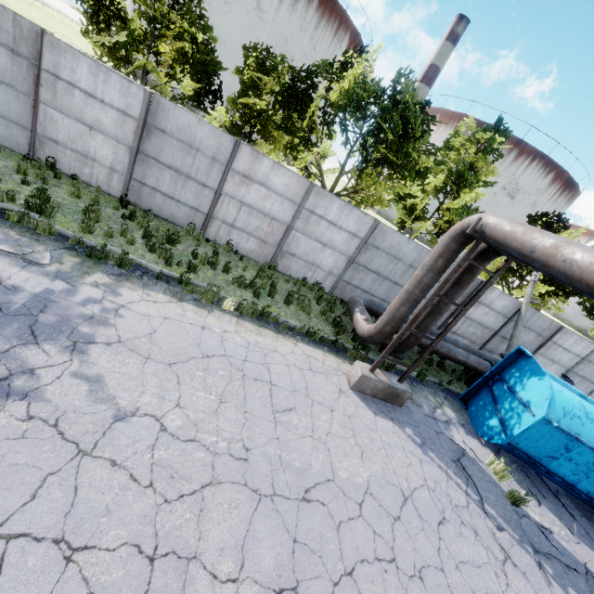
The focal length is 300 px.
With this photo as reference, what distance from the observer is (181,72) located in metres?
14.8

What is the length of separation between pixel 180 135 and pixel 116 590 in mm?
10933

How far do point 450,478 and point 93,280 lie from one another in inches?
372

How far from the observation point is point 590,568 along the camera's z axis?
22.4 feet

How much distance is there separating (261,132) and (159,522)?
42.0 ft

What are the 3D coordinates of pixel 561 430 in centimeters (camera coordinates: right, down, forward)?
(695, 351, 782)

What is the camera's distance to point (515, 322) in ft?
45.3

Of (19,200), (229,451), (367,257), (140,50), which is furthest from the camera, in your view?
(140,50)

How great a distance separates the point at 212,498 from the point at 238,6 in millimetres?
75828

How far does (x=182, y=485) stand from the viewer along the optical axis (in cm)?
414

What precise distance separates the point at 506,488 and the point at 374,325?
5.40 m

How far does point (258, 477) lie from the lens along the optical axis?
15.7 feet

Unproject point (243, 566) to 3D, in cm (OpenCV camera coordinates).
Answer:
(-67, 340, 374)

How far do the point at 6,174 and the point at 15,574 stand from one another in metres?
9.96

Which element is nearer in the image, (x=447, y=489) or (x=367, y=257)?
(x=447, y=489)

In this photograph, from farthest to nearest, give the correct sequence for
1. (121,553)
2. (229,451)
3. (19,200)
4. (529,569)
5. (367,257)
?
(367,257) > (19,200) > (529,569) > (229,451) > (121,553)

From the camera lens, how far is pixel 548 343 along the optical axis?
15352 millimetres

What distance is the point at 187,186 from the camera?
10.6 meters

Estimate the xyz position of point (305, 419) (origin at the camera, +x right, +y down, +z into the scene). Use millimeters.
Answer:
(188, 2615, 6316)

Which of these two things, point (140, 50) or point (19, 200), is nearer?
point (19, 200)

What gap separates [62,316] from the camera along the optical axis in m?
5.45

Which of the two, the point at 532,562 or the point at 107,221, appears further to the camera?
the point at 107,221

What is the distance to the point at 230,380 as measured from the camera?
618 centimetres
